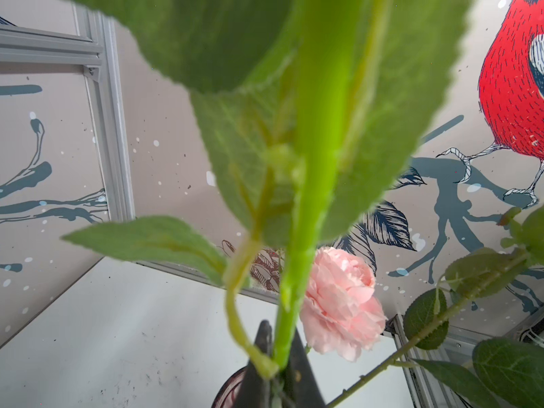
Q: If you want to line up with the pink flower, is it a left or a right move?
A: Right
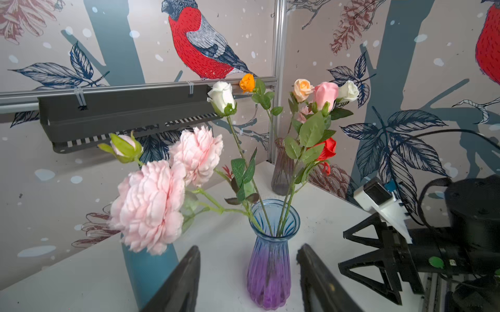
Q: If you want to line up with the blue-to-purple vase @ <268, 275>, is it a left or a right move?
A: Right
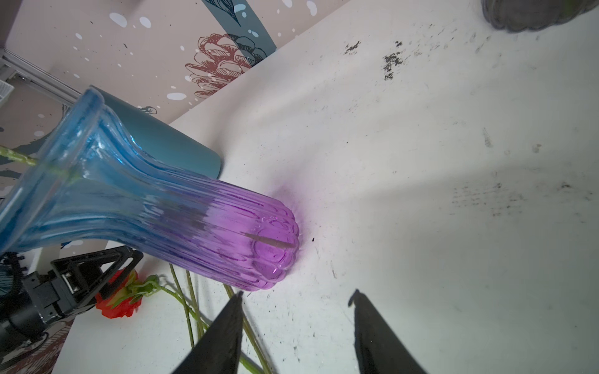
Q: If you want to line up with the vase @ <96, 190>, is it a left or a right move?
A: Left
